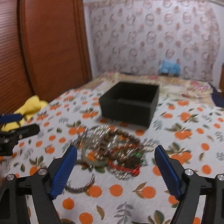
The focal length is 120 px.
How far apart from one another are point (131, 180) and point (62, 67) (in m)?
1.182

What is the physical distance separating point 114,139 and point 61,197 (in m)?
0.145

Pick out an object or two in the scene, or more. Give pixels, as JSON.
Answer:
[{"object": "box", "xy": [130, 102]}]

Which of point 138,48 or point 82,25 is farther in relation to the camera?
point 138,48

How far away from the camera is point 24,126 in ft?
0.480

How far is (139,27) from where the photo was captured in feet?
5.461

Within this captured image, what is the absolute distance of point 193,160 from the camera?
0.574ft

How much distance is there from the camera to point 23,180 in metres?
0.060

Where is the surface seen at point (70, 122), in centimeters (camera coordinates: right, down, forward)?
(-11.6, 2.9, 32.5)

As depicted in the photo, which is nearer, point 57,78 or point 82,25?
point 57,78

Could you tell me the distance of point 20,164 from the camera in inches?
8.15

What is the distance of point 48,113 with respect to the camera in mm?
384

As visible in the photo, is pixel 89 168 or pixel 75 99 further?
pixel 75 99

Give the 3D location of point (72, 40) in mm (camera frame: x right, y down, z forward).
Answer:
(-431, -769, 1115)

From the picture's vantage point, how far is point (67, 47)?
107.2 cm

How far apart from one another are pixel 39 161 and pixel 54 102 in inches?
11.35

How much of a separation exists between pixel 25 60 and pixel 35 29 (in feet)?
0.899

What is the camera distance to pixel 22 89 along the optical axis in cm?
76.2
